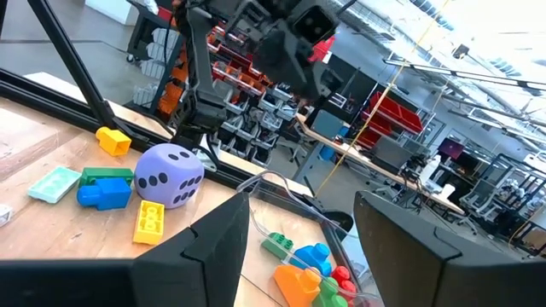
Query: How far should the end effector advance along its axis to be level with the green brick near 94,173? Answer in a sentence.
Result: In the gripper's forward direction, the gap from the tips to the green brick near 94,173 measures 9.9 in.
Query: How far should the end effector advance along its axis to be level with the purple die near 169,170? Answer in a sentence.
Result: In the gripper's forward direction, the gap from the tips to the purple die near 169,170 measures 11.1 in.
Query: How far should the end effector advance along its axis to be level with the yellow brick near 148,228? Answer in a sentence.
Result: In the gripper's forward direction, the gap from the tips to the yellow brick near 148,228 measures 8.0 in.
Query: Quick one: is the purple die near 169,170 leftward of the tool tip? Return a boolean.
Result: true
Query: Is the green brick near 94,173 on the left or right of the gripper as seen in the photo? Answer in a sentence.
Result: To grasp the green brick near 94,173, the jaws have to slide left.
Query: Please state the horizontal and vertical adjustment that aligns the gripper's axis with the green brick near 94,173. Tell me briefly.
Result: The gripper should go 10.4 in left and 4.0 in down.
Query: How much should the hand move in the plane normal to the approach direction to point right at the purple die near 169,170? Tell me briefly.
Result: You'd move 6.7 in left and 4.4 in down.
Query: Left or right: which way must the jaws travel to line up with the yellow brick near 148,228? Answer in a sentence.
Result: From the hand's current position, the yellow brick near 148,228 is to the left.
